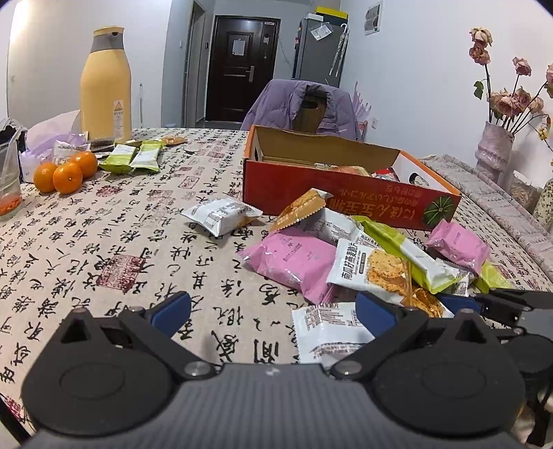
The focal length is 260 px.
Find which of the red cardboard box @ (x=346, y=204) and the spot at (x=59, y=274) lies farther from the camera.

It would be the red cardboard box @ (x=346, y=204).

Find which of the spot at (x=310, y=298) and the flat white sachet @ (x=328, y=332) lies farther from the camera.

It would be the spot at (x=310, y=298).

Find which of the calligraphy-print tablecloth @ (x=104, y=242) and the spot at (x=310, y=110) lies farther from the camera.

It would be the spot at (x=310, y=110).

Find which of the spot at (x=86, y=176) and the spot at (x=251, y=90) lies farther from the camera.

It would be the spot at (x=251, y=90).

